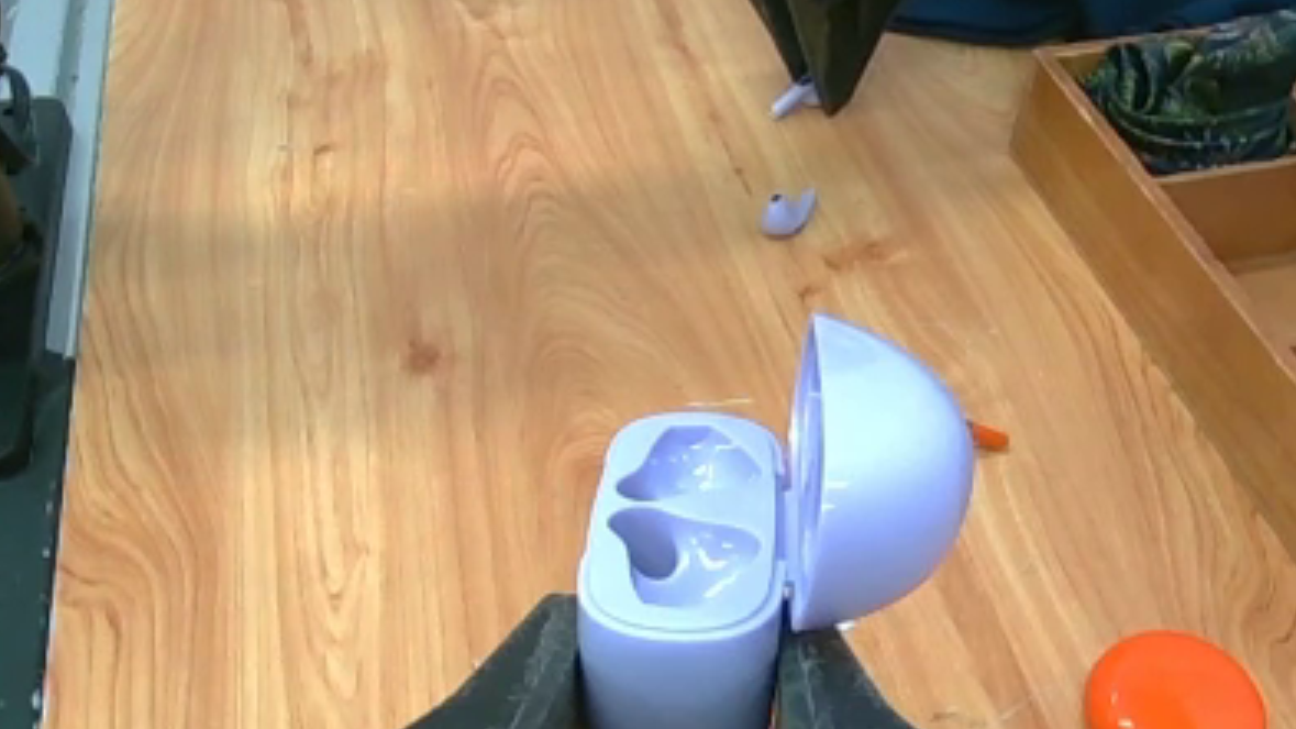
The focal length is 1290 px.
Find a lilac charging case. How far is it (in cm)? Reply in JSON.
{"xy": [730, 539], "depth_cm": 13.4}
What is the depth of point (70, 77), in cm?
54.0
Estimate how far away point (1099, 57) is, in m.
0.510
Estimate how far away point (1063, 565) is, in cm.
40.1
